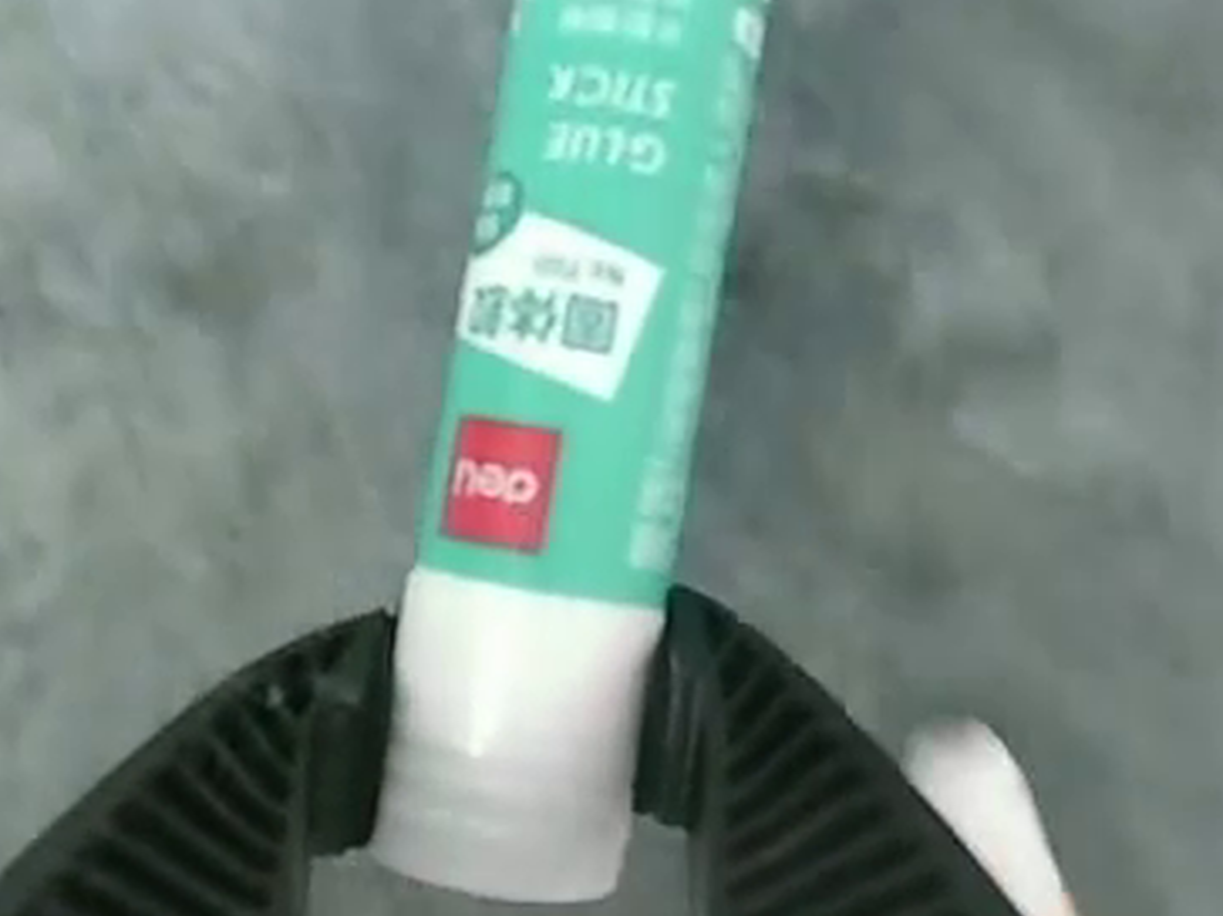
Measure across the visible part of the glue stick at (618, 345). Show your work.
Actual span ≈ 2.1 cm
Edges: (457, 318), (706, 361)
Span in pixels = √((706 − 457)² + (361 − 318)²) = 253 px
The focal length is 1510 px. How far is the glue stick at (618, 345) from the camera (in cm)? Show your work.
Distance from the camera = focal length × actual span ÷ span in pixels = 1510 × 2.1 ÷ 253 = 12.5 cm
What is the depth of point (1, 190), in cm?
14.3
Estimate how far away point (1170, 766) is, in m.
0.154
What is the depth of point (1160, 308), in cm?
14.9
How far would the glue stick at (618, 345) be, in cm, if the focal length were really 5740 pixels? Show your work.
Distance from the camera = focal length × actual span ÷ span in pixels = 5740 × 2.1 ÷ 253 = 47.6 cm
